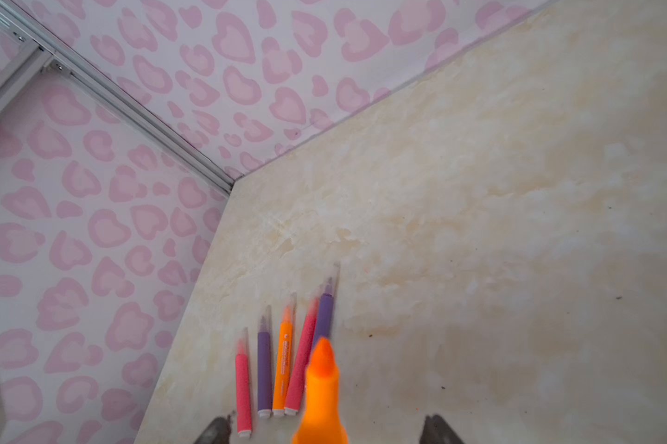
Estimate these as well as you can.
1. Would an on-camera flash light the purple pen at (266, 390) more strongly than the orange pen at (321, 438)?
no
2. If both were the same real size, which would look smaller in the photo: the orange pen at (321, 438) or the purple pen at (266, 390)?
the purple pen
